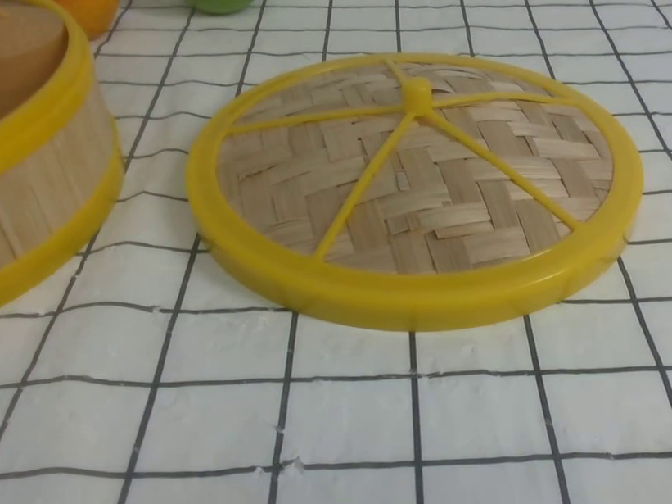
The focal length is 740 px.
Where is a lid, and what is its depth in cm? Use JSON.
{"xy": [489, 177], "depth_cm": 33.4}
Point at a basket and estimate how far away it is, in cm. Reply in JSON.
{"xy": [8, 193], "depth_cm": 29.7}
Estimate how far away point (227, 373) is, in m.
0.29
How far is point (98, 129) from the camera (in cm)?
34.8
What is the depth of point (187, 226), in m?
0.35
